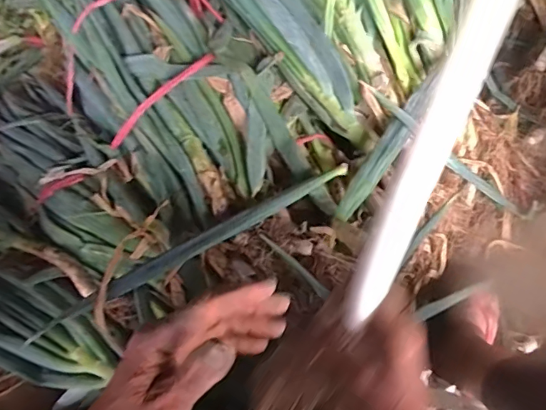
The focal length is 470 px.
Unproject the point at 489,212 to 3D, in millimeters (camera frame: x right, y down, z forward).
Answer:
(420, 14, 875)

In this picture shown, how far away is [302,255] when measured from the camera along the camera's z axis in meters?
0.682

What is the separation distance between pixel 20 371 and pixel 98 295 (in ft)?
1.216

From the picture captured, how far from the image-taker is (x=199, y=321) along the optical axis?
1.029ft

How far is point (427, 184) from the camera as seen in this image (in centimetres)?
31.8

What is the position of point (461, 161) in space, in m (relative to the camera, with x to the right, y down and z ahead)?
(0.363, -0.085, 0.874)

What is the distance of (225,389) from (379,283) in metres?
0.428

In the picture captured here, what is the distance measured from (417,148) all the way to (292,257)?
15.53 inches

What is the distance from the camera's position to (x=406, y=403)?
0.304 m

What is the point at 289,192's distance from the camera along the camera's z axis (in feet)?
2.382

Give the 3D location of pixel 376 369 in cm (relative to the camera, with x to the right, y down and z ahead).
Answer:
(7.3, 11.5, 32.3)

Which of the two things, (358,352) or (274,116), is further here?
(274,116)

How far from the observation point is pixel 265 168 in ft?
2.531

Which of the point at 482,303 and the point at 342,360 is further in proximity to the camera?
the point at 482,303

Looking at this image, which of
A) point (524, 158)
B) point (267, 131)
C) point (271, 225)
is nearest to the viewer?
point (271, 225)

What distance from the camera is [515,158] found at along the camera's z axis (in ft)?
2.928

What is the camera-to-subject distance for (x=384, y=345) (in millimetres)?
329

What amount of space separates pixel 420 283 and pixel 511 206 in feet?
0.868

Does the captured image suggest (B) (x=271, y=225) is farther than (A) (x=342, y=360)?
Yes

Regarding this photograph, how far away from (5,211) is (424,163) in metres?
0.783

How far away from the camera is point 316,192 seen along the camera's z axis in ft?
2.401

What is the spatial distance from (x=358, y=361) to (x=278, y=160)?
525 millimetres

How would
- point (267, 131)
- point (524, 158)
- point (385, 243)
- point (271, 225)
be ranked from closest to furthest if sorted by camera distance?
point (385, 243)
point (271, 225)
point (267, 131)
point (524, 158)
